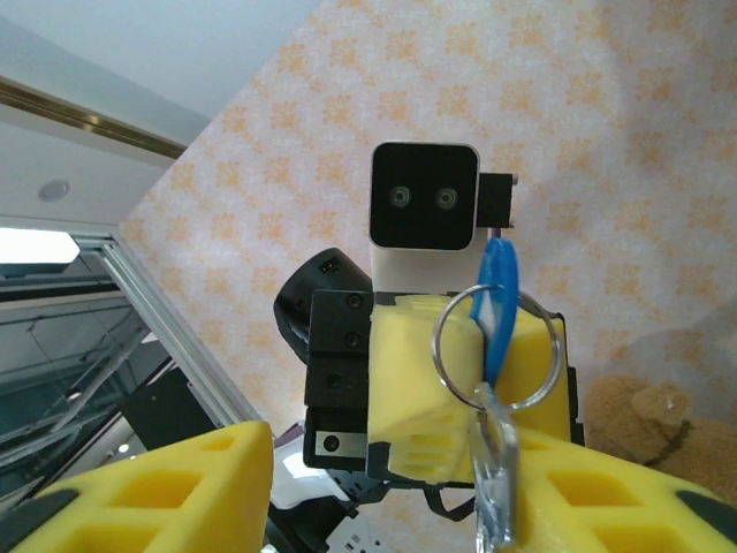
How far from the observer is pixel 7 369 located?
13.444ft

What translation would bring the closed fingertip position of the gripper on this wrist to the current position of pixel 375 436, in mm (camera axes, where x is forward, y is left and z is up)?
(15, 0, -4)

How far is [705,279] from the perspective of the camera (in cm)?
62.4

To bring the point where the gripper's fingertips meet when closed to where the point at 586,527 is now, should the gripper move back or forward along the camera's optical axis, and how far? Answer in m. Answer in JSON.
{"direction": "back", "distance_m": 0.036}

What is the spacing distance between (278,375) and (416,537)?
0.350 metres

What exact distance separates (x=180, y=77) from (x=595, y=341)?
2.075 m

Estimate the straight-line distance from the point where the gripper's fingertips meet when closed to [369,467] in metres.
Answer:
0.036

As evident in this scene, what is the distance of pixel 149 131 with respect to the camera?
90.91 inches

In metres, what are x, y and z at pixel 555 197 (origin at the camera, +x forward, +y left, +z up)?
(0.665, -0.271, 0.111)

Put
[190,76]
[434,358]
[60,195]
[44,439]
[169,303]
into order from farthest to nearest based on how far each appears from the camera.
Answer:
[44,439], [60,195], [190,76], [169,303], [434,358]

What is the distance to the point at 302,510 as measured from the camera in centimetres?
45.0

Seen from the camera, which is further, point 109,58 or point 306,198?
point 109,58

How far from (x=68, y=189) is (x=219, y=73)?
38.27 inches

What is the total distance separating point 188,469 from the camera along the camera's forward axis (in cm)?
7.2

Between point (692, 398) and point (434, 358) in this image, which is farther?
point (692, 398)

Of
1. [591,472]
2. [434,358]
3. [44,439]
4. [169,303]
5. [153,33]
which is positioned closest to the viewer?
[591,472]

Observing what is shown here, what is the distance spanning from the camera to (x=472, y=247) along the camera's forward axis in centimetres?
18.1

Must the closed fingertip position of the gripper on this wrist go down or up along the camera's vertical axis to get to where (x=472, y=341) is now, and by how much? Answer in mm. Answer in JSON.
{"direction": "up", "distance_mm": 21}

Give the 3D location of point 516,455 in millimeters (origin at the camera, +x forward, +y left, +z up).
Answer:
(73, -23, -30)

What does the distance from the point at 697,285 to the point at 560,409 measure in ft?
2.196

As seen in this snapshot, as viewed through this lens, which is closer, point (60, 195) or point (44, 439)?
point (60, 195)

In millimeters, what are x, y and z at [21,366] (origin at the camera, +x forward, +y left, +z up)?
(4249, 3353, -897)

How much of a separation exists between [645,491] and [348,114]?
28.90 inches

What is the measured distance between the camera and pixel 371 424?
0.359 ft

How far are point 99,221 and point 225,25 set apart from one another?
149.7cm

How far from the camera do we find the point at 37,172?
200.5cm

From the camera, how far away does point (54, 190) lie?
218.0 cm
